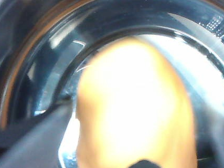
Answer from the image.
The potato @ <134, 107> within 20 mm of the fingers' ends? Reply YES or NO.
NO
